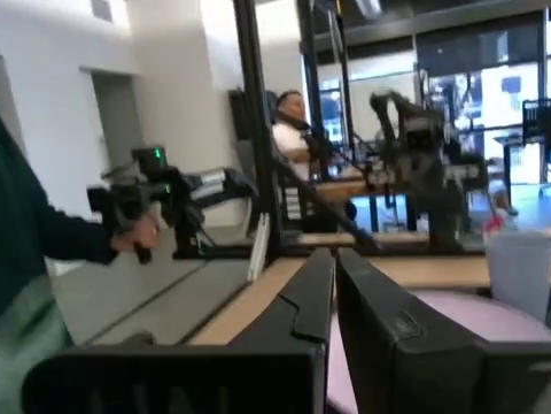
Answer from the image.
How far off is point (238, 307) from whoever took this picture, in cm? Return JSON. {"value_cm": 68.6}
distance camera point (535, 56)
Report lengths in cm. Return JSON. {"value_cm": 257.3}
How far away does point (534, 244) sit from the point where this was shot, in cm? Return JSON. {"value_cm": 46.5}
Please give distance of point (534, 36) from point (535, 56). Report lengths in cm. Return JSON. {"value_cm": 14.4}
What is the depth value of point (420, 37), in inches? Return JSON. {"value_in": 107.5}
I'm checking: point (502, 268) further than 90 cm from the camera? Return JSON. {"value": false}
